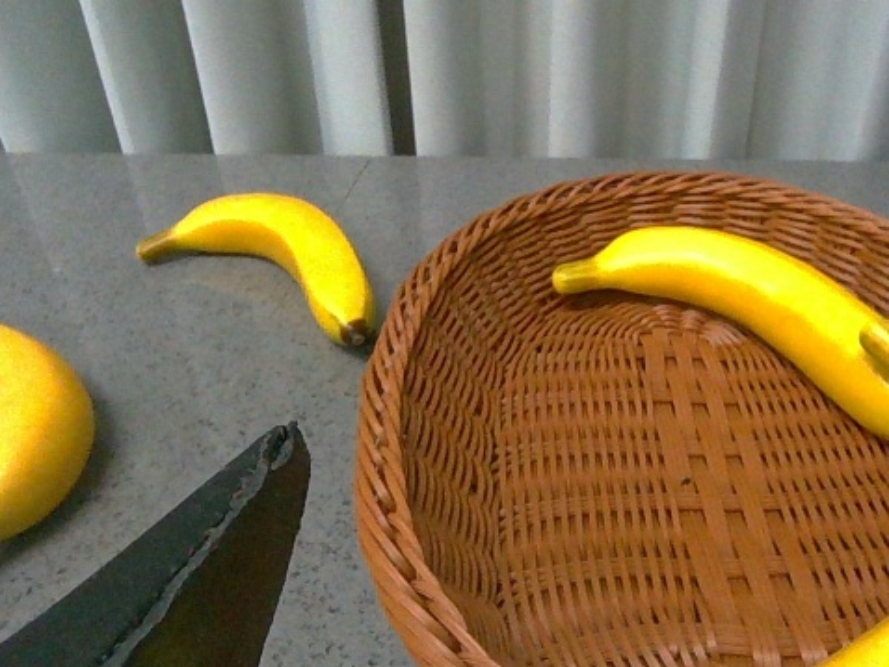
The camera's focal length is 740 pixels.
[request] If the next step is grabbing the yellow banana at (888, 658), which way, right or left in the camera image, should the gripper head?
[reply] right
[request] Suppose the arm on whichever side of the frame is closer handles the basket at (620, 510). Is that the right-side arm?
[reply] yes
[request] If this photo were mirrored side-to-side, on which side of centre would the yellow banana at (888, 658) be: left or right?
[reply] left
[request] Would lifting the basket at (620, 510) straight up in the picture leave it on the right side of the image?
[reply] yes
